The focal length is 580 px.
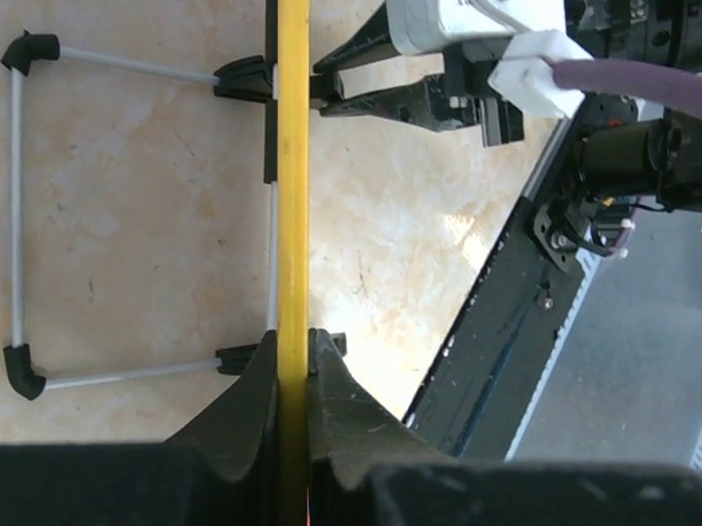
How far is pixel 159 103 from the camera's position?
0.281m

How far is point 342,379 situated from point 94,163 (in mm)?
206

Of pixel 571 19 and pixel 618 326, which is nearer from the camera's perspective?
pixel 571 19

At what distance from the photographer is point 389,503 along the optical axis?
0.107ft

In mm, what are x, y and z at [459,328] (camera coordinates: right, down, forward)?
(80, 49, 444)

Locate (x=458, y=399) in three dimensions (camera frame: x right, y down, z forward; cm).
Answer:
(8.0, 10.3, 44.6)

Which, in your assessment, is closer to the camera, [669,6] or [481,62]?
[481,62]

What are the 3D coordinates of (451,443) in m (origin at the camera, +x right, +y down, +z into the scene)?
(0.075, 0.136, 0.442)

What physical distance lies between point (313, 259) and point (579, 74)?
0.718ft

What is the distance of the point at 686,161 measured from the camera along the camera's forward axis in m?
0.436

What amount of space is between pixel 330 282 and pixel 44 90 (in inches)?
7.48

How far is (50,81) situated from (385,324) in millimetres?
247

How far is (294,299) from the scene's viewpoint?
106 mm

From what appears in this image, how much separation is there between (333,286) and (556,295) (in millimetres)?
247

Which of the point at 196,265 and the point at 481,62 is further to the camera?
the point at 196,265

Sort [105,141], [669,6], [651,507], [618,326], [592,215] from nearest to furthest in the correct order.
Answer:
1. [651,507]
2. [669,6]
3. [105,141]
4. [592,215]
5. [618,326]

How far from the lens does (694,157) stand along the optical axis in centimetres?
43.1

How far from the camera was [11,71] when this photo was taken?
23.6 centimetres

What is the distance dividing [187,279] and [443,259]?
0.663 ft

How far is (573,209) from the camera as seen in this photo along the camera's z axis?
51.0cm

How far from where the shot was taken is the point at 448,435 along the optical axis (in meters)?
0.441

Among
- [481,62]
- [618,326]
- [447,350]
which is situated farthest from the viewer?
[618,326]

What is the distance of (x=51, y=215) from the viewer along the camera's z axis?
25.0 centimetres
